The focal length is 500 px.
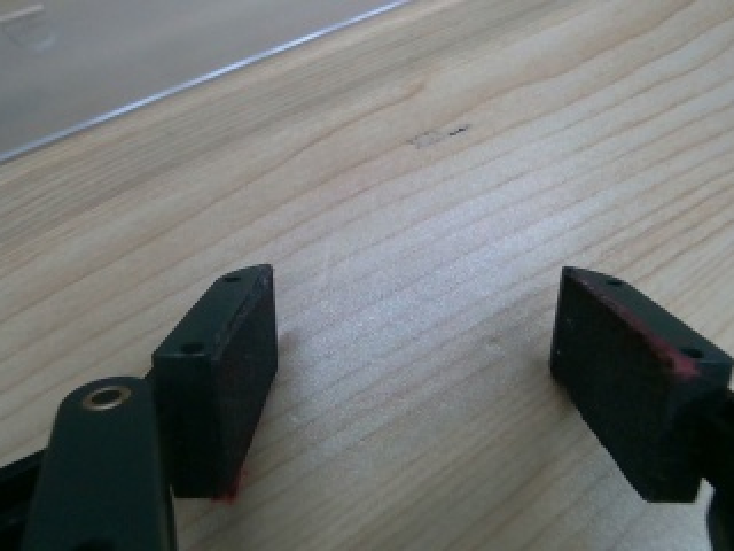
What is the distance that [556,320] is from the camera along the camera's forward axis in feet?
0.30

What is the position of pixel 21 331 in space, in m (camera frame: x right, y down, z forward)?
(-0.077, 0.013, 0.110)

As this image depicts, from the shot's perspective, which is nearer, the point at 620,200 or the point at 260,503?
the point at 260,503

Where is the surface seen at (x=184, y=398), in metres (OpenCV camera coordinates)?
(-0.024, 0.016, 0.064)

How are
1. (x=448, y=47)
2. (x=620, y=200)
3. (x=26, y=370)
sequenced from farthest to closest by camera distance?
(x=448, y=47) → (x=620, y=200) → (x=26, y=370)

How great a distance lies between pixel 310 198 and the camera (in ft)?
0.42

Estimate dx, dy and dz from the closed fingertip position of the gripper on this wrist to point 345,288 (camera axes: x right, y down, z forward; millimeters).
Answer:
(-15, -3, 3)

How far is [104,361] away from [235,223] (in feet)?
0.14

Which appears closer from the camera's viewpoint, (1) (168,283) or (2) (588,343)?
(2) (588,343)

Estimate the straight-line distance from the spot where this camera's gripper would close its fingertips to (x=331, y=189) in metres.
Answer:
0.04

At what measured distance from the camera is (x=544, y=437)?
98mm

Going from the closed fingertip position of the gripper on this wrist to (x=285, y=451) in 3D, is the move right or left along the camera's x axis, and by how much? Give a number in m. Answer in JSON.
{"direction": "left", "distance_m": 0.026}

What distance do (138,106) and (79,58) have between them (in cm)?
2.1

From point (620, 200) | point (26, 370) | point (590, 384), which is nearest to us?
point (590, 384)

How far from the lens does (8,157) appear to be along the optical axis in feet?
0.44

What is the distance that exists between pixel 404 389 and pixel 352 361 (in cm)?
1.3

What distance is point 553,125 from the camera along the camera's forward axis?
0.14m

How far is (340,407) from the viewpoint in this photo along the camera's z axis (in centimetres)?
10.1

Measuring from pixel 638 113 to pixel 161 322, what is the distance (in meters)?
0.14

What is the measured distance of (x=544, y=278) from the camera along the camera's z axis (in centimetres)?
11.6

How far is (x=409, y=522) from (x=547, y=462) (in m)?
0.03

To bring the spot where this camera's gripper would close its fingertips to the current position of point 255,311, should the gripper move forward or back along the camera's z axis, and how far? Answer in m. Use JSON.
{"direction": "back", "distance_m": 0.032}

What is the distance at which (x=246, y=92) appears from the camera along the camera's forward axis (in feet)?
0.49

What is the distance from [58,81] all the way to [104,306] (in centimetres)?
6.2

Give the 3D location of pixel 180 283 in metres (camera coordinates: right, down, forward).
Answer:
(-0.044, 0.002, 0.116)

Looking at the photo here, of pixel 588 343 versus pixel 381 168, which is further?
pixel 381 168

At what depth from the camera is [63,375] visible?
10.5cm
